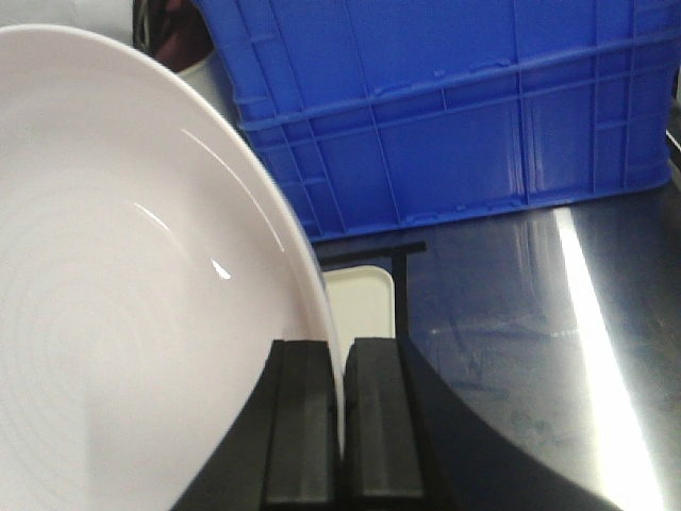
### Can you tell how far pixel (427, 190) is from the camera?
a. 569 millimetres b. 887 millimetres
a

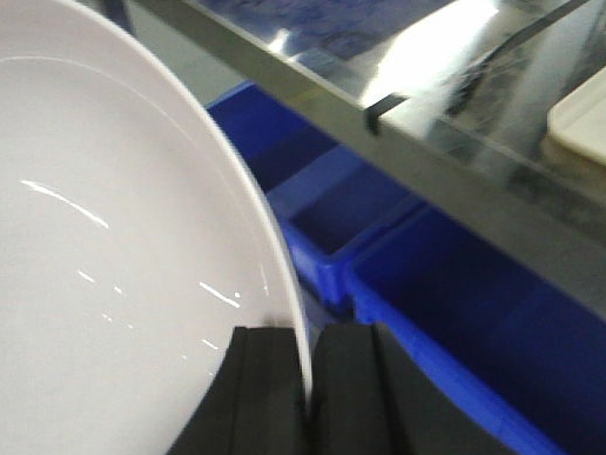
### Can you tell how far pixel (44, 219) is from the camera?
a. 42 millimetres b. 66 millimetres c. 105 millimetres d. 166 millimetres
d

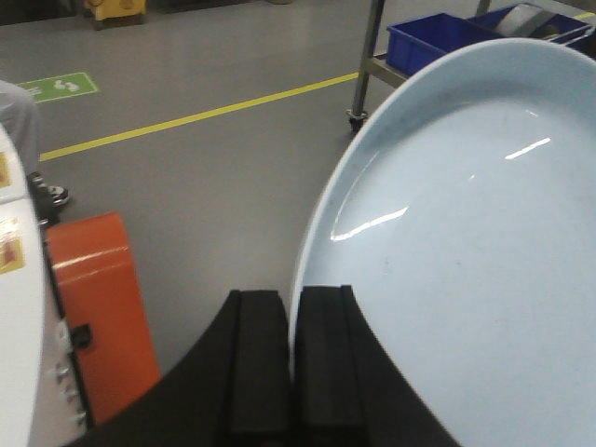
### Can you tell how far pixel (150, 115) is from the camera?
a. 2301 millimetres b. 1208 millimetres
a

